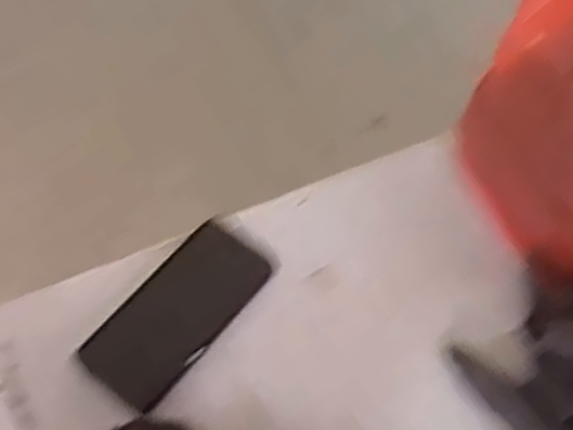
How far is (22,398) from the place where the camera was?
69.5 cm

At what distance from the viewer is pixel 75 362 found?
694mm

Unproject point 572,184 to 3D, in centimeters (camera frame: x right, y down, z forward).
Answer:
(21.4, -2.3, 63.2)

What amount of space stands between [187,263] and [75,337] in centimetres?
10.7

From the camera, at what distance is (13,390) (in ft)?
2.288

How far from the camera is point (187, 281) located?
2.347ft

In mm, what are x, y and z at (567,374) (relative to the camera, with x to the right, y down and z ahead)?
(206, 116, 626)

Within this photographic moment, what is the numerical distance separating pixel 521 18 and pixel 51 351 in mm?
453

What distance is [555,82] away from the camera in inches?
24.82

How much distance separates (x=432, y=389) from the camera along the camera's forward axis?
0.685 m

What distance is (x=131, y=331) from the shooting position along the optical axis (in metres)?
0.697

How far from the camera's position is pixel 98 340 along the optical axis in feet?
2.275

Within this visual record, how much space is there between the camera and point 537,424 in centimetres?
63.9

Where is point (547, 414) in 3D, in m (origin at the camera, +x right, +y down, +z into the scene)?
(0.193, 0.146, 0.633)
